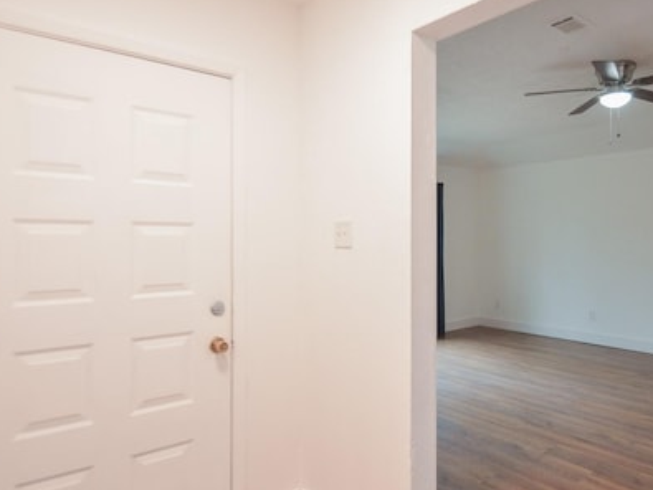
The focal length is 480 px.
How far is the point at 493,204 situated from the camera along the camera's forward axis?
6970 millimetres

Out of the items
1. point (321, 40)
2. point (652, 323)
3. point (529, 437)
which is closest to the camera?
point (321, 40)

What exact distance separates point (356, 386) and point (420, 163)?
37.8 inches

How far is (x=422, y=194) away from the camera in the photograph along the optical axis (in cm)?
174

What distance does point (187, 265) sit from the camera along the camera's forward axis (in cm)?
201

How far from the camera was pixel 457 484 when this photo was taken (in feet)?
8.36

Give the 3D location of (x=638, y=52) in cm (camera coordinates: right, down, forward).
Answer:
(198, -122, 284)

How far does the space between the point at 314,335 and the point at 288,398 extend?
322mm

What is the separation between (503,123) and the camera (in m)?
4.64

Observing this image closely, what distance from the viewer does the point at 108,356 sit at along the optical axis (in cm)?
186

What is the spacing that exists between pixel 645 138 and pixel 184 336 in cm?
517

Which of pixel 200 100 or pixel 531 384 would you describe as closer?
pixel 200 100

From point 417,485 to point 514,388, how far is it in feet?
9.25

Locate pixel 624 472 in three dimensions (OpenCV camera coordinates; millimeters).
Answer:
(1710, 1305, 2553)

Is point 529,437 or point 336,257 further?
point 529,437

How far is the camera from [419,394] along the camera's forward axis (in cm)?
175

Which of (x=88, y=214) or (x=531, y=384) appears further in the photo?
(x=531, y=384)

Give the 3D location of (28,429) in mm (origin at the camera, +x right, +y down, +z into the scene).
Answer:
(-1014, 637, 1738)

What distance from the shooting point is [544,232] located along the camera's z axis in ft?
20.8

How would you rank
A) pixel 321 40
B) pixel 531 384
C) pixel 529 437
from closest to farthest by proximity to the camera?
pixel 321 40
pixel 529 437
pixel 531 384

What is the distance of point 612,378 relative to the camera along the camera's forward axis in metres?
4.34

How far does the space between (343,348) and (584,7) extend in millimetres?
2078

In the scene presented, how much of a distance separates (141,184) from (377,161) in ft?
3.01
